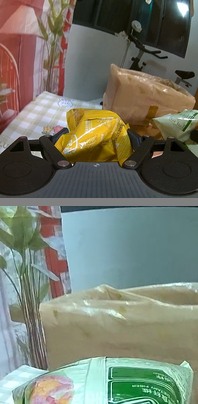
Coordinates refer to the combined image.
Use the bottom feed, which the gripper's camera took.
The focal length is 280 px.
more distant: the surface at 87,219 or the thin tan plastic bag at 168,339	the surface at 87,219
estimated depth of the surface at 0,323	29.0 inches
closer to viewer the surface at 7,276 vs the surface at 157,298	the surface at 157,298
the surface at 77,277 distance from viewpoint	50.7 inches
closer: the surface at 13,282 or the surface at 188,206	the surface at 13,282
